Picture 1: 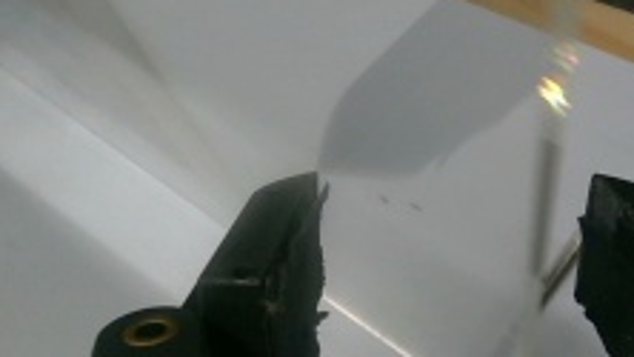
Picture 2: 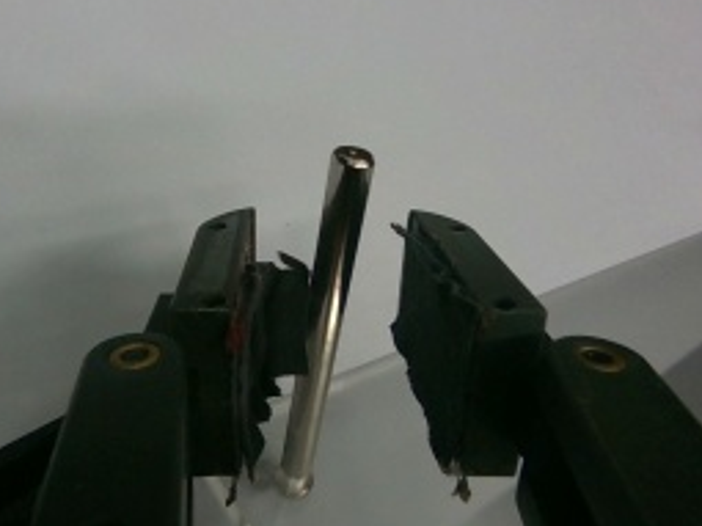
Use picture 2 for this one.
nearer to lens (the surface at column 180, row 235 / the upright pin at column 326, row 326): The upright pin at column 326, row 326.
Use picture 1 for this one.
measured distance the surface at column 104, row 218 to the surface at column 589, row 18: 11.5 inches.
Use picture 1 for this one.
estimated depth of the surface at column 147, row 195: 10.5 inches.
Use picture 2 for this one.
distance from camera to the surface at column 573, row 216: 8.5 inches.
